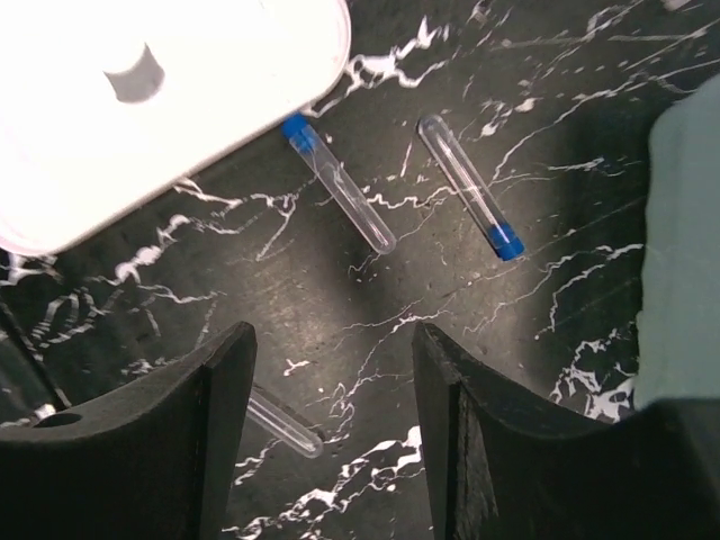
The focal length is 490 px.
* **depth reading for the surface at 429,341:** 124 mm
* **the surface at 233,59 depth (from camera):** 243 mm
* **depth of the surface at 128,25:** 245 mm
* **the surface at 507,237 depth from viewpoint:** 249 mm
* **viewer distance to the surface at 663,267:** 230 mm
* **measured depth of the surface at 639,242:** 256 mm
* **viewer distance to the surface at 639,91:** 245 mm
